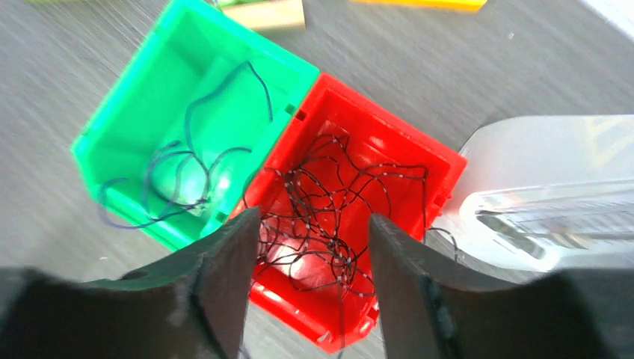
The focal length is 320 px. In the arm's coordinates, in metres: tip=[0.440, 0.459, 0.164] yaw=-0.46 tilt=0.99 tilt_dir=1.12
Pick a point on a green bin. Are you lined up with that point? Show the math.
Green bin: at (203, 59)
Going straight down, the gripper lands at: (317, 216)
Offset right in the image ≈ -0.101 m
Offset up in the image ≈ 0.137 m
Image right, in the arm's axes = (cos(yaw), sin(yaw)) = (cos(-0.46), sin(-0.46)) = (0.896, -0.444)
Image up, in the arm's axes = (-sin(yaw), cos(yaw)) = (0.444, 0.896)
Move = offset right × image right + offset up × image up = -0.101 × (0.896, -0.444) + 0.137 × (0.444, 0.896) = (-0.030, 0.168) m
Target = tip + move = (0.440, 0.459) + (-0.030, 0.168) = (0.410, 0.627) m
Distance to move = √((-0.030)² + 0.168²) = 0.171 m
Lined up (within 0.02 m)? 0.171 ≥ 0.02, so no
